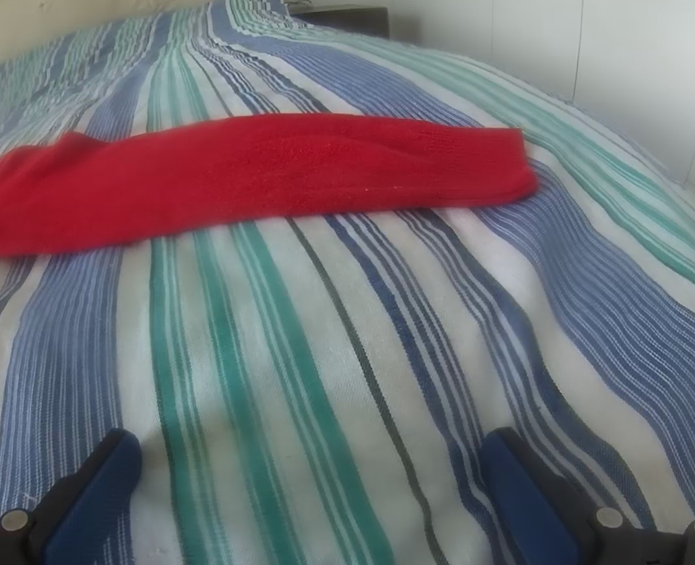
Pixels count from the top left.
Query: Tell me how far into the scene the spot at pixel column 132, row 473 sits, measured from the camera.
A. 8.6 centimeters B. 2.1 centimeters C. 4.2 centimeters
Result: A
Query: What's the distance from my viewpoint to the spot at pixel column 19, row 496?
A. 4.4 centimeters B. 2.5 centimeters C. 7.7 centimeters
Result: C
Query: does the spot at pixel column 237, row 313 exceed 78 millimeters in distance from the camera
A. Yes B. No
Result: A
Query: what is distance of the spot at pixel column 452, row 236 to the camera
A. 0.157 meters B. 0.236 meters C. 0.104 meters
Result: A
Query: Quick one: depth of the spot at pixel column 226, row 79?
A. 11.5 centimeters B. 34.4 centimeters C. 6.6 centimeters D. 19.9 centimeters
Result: B
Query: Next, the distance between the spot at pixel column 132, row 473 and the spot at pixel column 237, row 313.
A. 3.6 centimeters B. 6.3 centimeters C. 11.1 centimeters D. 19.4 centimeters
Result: B
